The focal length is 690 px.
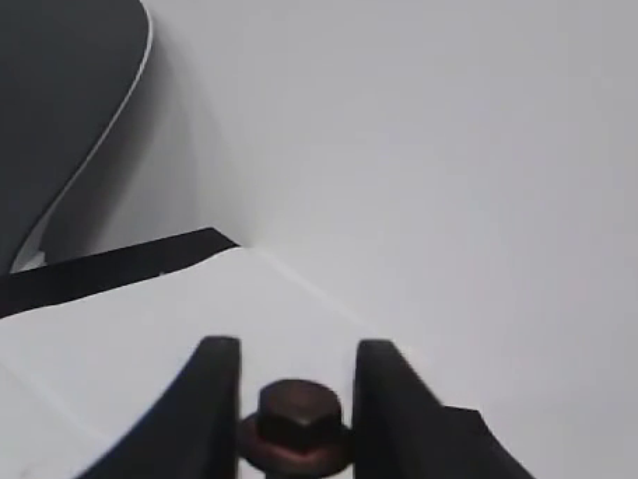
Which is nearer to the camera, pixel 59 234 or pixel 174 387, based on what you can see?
pixel 174 387

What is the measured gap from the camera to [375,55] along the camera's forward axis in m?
0.762

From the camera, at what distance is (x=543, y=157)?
0.692 m

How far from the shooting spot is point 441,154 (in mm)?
748

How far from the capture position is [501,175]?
71.9cm

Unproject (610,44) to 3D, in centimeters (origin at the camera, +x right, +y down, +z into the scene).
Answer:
(26.5, -17.8, 63.7)

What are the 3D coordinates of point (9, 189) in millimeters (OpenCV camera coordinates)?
(-419, -67, 919)

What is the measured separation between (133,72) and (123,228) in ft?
0.934

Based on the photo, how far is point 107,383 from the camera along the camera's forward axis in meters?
0.593

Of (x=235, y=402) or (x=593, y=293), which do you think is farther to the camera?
(x=593, y=293)

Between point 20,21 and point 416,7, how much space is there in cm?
55.4

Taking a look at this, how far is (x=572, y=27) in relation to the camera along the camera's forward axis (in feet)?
2.135

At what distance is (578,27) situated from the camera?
64.8 cm

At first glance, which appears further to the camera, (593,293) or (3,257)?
(3,257)

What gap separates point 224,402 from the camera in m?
0.098

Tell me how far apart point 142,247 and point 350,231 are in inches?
9.88

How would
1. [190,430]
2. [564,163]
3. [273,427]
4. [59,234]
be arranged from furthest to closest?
[59,234]
[564,163]
[273,427]
[190,430]

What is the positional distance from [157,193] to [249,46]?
0.876ft

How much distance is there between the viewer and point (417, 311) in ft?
2.640

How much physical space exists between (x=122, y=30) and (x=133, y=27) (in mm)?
15

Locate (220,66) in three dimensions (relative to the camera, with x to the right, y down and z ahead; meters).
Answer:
(-0.127, -0.223, 0.877)

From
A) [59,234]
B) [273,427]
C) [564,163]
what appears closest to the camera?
[273,427]

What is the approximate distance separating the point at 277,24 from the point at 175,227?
33.1cm
